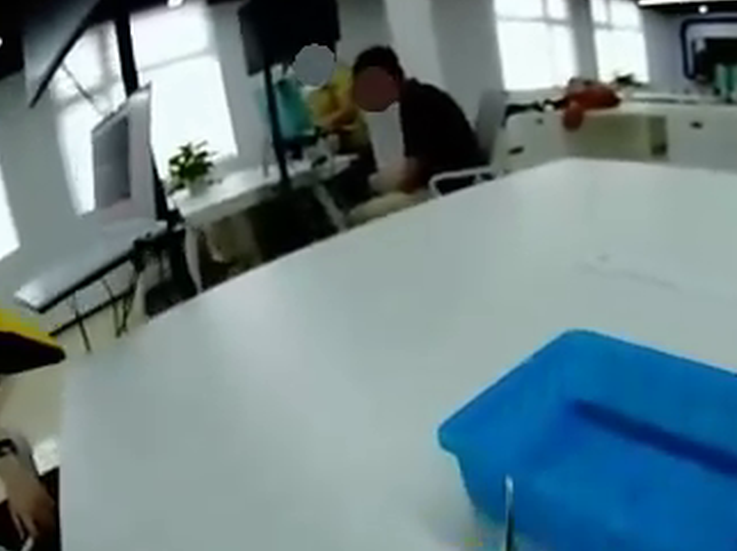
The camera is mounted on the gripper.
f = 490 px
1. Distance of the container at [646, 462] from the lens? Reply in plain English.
The container at [646, 462] sits 21.6 cm from the camera.
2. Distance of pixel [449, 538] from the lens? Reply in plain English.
Pixel [449, 538] sits 21.7 cm from the camera.
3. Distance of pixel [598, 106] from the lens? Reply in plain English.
Pixel [598, 106] sits 278.7 cm from the camera.
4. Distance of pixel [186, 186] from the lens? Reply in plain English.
Pixel [186, 186] sits 298.8 cm from the camera.
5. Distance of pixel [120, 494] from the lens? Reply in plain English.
Pixel [120, 494] sits 32.2 cm from the camera.
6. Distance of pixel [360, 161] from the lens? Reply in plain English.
Pixel [360, 161] sits 251.4 cm from the camera.
